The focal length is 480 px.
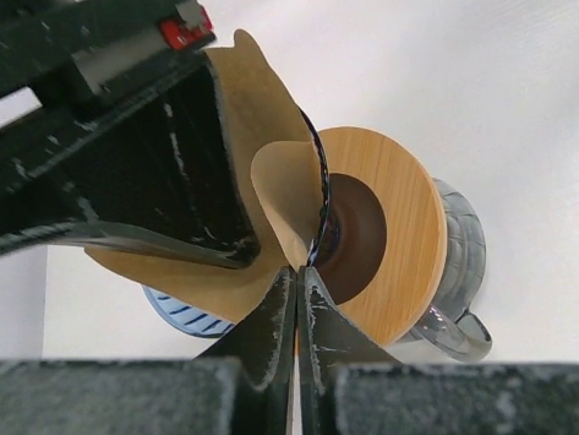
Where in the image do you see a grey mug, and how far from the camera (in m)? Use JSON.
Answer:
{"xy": [462, 272], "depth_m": 0.271}

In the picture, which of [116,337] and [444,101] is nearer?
[444,101]

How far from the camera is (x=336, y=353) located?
0.08 metres

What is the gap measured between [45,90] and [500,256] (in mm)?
265

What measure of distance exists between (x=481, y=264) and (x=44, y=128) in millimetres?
256

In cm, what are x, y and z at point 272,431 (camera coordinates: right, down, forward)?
(-0.2, 2.3, 5.2)

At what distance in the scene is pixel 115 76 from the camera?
4.53 inches

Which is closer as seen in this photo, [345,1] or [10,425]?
[10,425]

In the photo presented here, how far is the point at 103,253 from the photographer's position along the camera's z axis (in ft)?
0.58

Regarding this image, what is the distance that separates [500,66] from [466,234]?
12.0cm

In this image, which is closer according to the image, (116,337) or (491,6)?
(491,6)

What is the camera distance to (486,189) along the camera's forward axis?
0.30 m

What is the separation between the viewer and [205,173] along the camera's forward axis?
163mm

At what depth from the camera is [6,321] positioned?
1.793 ft

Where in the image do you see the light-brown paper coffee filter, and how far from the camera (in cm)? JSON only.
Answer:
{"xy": [276, 174], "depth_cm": 16.9}

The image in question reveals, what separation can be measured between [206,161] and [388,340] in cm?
11.8

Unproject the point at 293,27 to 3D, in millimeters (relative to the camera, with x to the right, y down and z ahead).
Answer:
(4, -172, 433)

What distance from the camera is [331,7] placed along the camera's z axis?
0.41 m

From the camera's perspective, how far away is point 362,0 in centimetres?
39.3
